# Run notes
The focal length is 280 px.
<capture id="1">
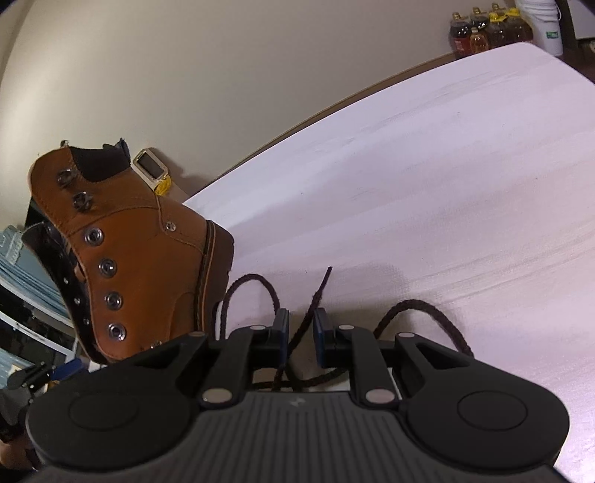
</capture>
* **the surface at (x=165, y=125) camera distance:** 5.1 ft
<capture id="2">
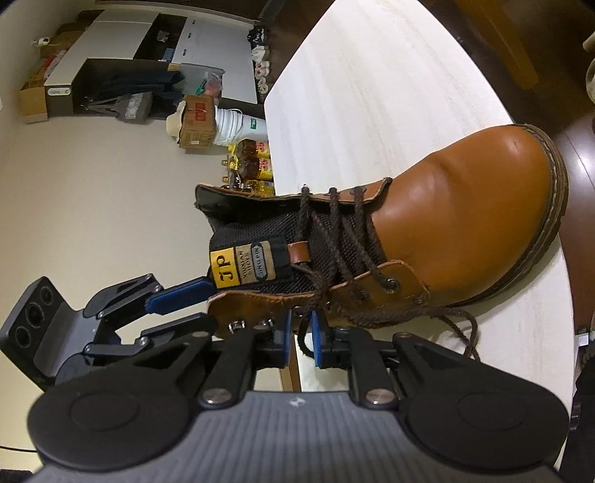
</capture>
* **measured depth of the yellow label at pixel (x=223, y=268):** 0.7 ft
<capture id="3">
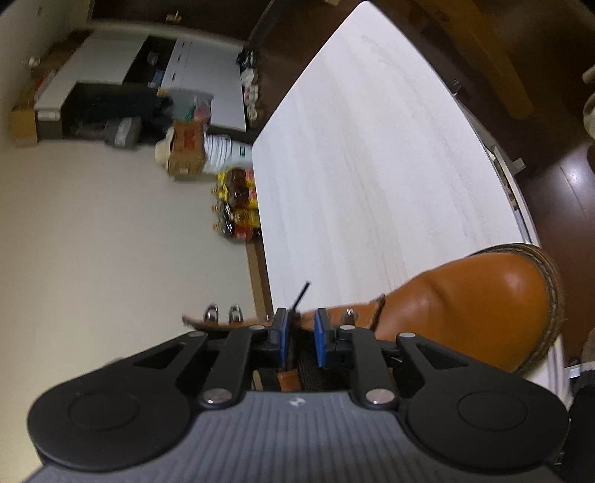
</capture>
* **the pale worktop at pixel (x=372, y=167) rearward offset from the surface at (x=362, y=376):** 0.8 ft
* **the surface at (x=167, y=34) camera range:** 7.3 ft
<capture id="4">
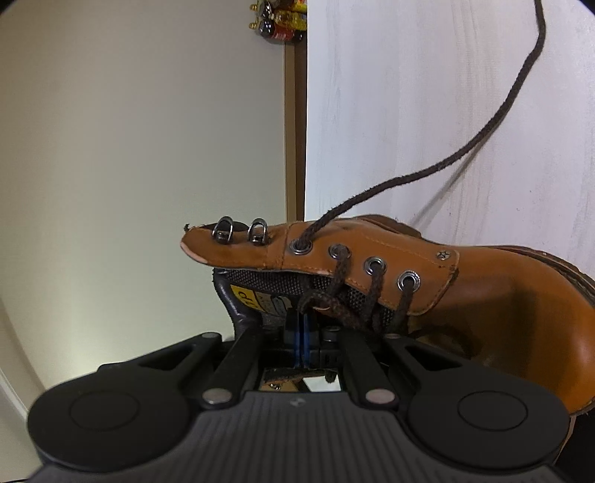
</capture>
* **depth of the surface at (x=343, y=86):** 0.8 ft
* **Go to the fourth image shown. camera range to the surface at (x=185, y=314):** 5.6 ft
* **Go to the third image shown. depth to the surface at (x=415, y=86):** 0.8 ft
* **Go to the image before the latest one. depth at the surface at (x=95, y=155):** 5.6 ft
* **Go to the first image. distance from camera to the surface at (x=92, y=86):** 3.9 ft
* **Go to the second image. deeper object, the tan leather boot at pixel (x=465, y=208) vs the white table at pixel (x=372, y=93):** the white table
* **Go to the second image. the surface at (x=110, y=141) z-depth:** 5.6 ft
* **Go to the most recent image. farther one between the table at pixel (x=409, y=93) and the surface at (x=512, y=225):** the table at pixel (x=409, y=93)
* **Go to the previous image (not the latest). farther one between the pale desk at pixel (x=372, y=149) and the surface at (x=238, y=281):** the surface at (x=238, y=281)
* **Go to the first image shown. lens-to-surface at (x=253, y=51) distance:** 4.0 ft
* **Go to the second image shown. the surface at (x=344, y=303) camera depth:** 0.7 ft
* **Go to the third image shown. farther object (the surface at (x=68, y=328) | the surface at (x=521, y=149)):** the surface at (x=68, y=328)
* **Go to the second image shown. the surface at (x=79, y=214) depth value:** 4.8 ft
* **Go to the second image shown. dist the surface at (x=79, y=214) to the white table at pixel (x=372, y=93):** 6.5 ft
